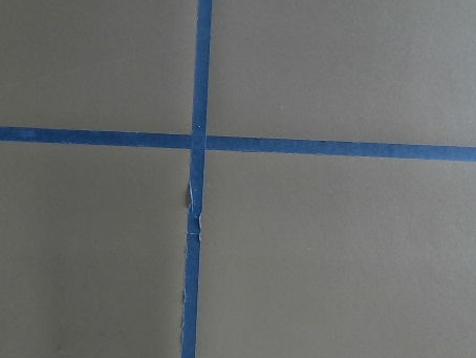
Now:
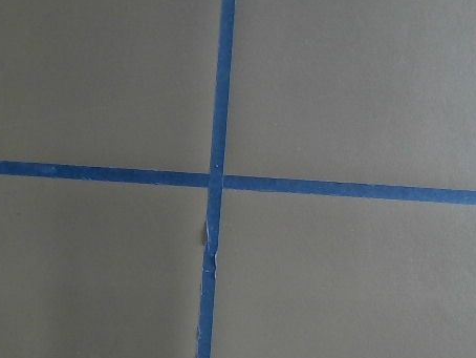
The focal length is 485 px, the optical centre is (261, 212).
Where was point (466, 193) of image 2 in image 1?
[453, 149]
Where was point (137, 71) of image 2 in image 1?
[115, 32]
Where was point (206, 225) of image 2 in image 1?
[189, 187]
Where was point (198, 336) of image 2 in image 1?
[184, 300]
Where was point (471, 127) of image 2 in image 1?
[457, 82]
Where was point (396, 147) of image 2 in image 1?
[381, 104]
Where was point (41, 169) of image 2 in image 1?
[20, 133]
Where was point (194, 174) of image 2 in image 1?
[176, 136]
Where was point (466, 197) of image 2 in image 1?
[453, 153]
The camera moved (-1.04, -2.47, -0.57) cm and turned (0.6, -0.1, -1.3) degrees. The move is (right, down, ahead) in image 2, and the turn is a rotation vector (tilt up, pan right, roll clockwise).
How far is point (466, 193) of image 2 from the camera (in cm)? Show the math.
Match in image 1: (453, 149)
Lens distortion: small
With the camera's turn undone = (453, 149) rotated by (-0.6, 0.1, 1.3) degrees = (455, 158)
Disparity in y = 158 - 193 = -35 px
Pixels from centre = 158 - 212 = -54 px
Depth = (focal length × move down - pixels from centre × move ahead) / disparity = (485 × (-2.47) - (-54) × (-0.57)) / (-35) = (-1197.95 - 30.78) / (-35) = -1228.73 / (-35) = 35.1 cm
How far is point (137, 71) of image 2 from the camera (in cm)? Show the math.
Match in image 1: (115, 32)
Lens distortion: small
With the camera's turn undone = (115, 32) rotated by (-0.6, 0.1, 1.3) degrees = (121, 35)
Disparity in y = 35 - 71 = -36 px
Pixels from centre = 35 - 212 = -177 px
Depth = (focal length × move down - pixels from centre × move ahead) / disparity = (485 × (-2.47) - (-177) × (-0.57)) / (-36) = (-1197.95 - 100.89) / (-36) = -1298.84 / (-36) = 36.1 cm
